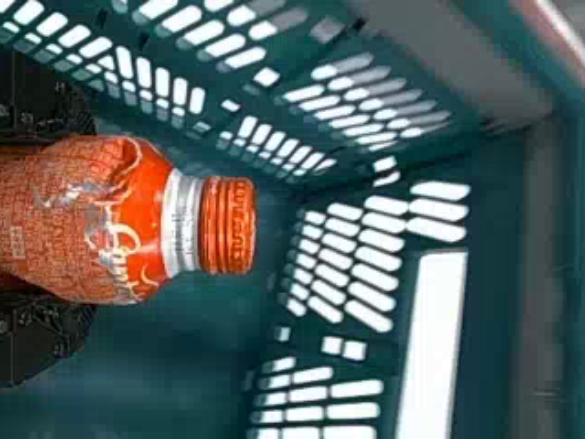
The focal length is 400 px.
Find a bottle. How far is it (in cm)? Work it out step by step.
Location: (33, 220)
Endpoints: (81, 136), (81, 302)
Apparent span = 302 - 136 = 166 px
Physical span ≈ 6.1 cm
Depth = focal length · physical span / apparent span = 400 · 6.1 / 166 = 14.7 cm
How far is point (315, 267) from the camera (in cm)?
34.0
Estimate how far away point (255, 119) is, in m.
0.291
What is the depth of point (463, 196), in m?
0.240
